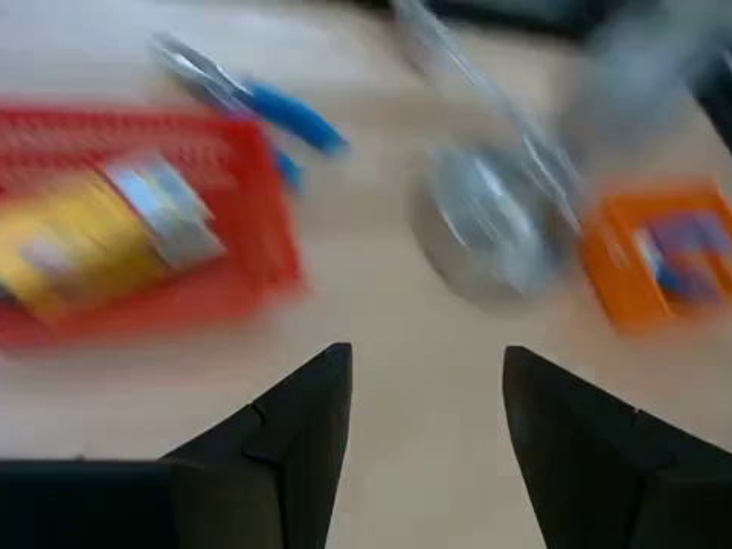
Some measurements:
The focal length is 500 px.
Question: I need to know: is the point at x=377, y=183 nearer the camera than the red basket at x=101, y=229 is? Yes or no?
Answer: No.

